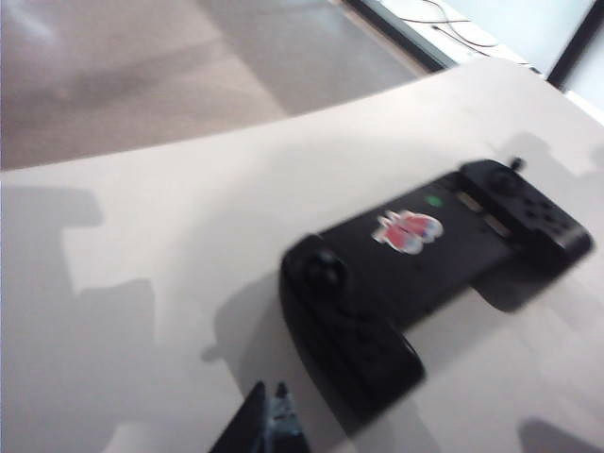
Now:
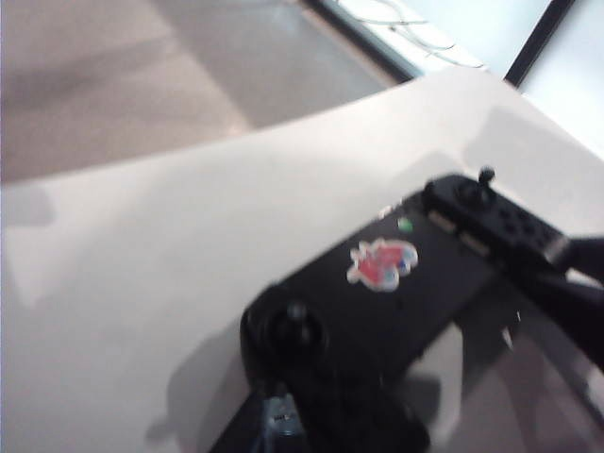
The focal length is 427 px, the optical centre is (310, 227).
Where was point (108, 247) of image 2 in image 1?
[169, 209]
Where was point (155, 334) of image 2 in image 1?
[208, 279]
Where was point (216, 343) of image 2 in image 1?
[258, 288]
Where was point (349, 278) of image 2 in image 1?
[377, 239]
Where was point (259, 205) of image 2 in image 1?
[297, 178]
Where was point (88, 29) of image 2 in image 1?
[144, 34]
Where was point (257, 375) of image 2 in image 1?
[291, 309]
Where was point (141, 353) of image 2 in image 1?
[196, 292]
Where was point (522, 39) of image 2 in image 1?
[569, 34]
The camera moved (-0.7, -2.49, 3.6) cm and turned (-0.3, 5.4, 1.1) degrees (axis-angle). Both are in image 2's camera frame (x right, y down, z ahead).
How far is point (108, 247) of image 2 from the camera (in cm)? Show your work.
In image 1: (169, 209)
Lens distortion: small
Corrected for the turn = (169, 209) rotated by (0.3, -5.4, -1.1) degrees = (122, 209)
Shift in y = 209 − 247 = -38 px
Pixels from centre = 209 − 227 = -18 px
Depth = (focal length × move down − pixels from centre × move ahead) / shift = (427 × (-2.49) − (-18) × 3.6) / (-38) = (-1063.23 − (-64.8)) / (-38) = -998.43 / (-38) = 26.3 cm
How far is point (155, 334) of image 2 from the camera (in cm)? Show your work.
In image 1: (208, 279)
Lens distortion: small
Corrected for the turn = (208, 279) rotated by (0.3, -5.4, -1.1) degrees = (165, 281)
Shift in y = 281 − 334 = -53 px
Pixels from centre = 281 − 227 = 54 px
Depth = (focal length × move down − pixels from centre × move ahead) / shift = (427 × (-2.49) − 54 × 3.6) / (-53) = (-1063.23 − 194.4) / (-53) = -1257.63 / (-53) = 23.7 cm
